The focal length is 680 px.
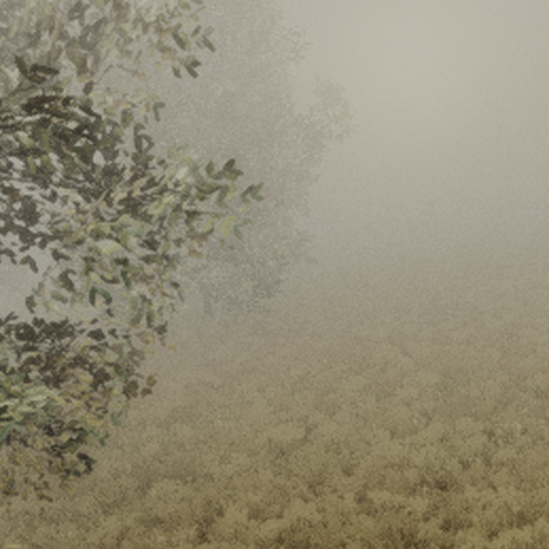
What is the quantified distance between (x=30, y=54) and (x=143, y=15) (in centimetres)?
315

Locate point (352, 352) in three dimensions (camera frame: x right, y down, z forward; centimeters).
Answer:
(220, 222, 1836)

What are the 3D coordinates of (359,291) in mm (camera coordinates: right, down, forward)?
(4087, 933, 31774)

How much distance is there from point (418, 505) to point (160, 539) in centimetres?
400

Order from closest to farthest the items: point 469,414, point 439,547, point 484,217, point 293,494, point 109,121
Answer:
1. point 109,121
2. point 439,547
3. point 293,494
4. point 469,414
5. point 484,217

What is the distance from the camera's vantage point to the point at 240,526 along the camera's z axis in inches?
390

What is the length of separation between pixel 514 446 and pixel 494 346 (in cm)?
672

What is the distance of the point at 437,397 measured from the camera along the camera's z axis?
14.7 meters

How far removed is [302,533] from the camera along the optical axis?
9.24 metres

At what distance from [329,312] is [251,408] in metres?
11.9

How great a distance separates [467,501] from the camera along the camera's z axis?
9608 mm

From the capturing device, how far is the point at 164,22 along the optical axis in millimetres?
8212

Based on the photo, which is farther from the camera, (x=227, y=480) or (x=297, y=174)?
(x=297, y=174)

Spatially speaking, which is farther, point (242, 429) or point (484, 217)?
point (484, 217)

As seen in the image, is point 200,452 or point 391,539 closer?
point 391,539

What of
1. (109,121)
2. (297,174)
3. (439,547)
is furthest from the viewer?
(297,174)
